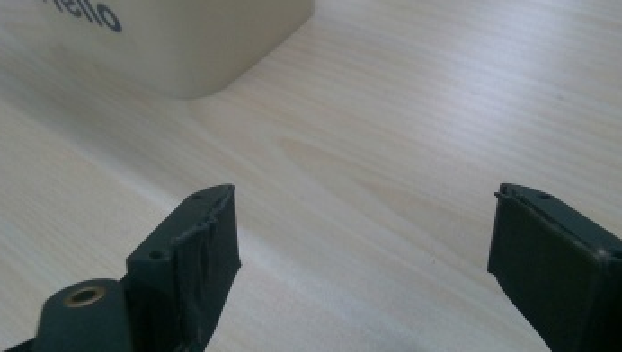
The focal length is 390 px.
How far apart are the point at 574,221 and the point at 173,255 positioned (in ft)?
0.249

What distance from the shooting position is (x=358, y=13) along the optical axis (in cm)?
28.6

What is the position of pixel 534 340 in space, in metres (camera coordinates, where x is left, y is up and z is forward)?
(-0.084, -0.062, 0.142)

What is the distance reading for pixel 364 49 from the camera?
0.258 metres

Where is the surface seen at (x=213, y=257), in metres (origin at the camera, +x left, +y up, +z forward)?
(0.020, -0.017, 0.082)

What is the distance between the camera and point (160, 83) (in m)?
0.227

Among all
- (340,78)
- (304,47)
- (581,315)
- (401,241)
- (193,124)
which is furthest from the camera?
(304,47)

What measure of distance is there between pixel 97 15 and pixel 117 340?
0.680 feet

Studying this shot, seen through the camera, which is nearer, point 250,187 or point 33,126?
point 250,187

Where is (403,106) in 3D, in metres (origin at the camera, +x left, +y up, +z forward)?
(-0.053, 0.040, 0.222)

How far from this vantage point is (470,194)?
183mm

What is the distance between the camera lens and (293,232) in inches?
6.86

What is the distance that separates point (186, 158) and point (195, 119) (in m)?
0.029

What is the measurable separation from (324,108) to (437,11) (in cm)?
13.5

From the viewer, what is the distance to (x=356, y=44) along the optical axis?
0.861 ft

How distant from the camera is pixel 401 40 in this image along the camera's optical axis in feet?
0.863

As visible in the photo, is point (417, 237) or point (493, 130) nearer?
point (417, 237)

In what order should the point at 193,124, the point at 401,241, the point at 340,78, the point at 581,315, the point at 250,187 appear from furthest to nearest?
the point at 340,78 → the point at 193,124 → the point at 250,187 → the point at 401,241 → the point at 581,315

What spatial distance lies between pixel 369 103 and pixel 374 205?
0.233ft

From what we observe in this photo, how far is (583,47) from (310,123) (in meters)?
0.195

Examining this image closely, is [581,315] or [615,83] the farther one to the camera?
[615,83]

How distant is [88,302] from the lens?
63mm

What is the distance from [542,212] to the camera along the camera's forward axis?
0.080m
